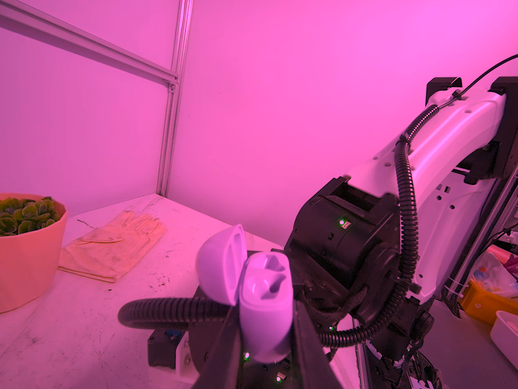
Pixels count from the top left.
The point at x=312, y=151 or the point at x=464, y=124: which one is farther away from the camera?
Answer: the point at x=312, y=151
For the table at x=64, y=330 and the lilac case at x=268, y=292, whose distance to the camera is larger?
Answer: the table
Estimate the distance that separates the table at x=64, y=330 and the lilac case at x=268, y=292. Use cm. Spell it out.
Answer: thirty-nine centimetres
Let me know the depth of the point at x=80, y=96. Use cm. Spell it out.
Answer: fifty-three centimetres
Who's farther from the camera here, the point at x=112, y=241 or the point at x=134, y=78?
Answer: the point at x=134, y=78
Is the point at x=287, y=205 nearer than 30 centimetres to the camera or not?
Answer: no
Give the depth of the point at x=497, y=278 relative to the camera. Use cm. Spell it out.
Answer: fifty-eight centimetres
